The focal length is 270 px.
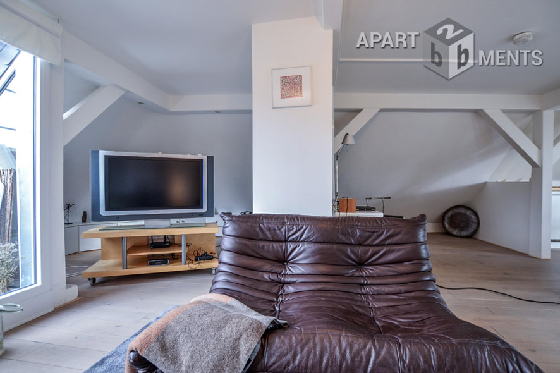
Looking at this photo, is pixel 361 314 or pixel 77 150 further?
pixel 77 150

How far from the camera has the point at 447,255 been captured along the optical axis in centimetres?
390

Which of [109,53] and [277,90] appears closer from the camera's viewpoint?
[277,90]

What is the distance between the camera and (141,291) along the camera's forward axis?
2.54 metres

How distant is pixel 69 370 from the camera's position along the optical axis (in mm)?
1417

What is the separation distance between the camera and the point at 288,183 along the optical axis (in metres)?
2.23

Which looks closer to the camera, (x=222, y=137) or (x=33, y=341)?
(x=33, y=341)

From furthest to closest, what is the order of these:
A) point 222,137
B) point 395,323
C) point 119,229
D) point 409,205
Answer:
point 409,205 > point 222,137 > point 119,229 > point 395,323

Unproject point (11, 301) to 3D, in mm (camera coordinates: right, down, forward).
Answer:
(-1858, 797, 1838)

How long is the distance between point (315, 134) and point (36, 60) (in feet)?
7.38

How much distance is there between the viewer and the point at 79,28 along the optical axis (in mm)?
2307

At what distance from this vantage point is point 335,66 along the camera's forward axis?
9.18 feet

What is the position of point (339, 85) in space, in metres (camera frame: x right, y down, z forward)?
(0.78, -1.33, 3.52)

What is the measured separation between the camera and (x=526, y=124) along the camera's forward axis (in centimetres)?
432

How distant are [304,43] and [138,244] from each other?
9.23 ft

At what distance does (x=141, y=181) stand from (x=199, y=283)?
1.26 metres

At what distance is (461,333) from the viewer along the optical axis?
1017 millimetres

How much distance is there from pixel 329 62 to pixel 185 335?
2.08 meters

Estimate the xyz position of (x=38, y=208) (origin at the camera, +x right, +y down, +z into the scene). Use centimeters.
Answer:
(-188, 17, 206)

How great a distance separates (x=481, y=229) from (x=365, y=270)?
16.1 feet

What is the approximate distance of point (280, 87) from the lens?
87.2 inches

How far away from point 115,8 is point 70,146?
2375 mm

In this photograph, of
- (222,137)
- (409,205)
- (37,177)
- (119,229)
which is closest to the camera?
(37,177)
